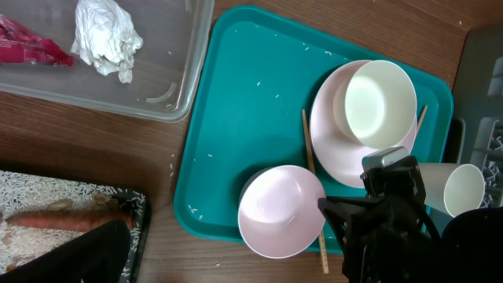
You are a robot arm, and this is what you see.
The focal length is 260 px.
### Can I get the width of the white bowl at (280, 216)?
108 mm

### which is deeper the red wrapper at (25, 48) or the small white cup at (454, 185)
The small white cup

